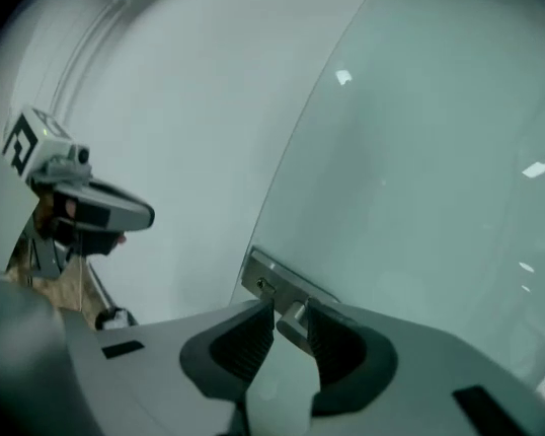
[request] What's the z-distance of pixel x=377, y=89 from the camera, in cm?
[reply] 21.6 cm
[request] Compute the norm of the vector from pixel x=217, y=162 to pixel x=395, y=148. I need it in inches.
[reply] 14.2 in
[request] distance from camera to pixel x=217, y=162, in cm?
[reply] 32.1 cm
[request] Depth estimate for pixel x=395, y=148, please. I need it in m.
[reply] 0.216 m
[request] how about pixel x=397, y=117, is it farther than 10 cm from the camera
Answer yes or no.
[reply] yes
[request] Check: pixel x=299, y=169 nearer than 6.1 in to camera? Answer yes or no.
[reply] no
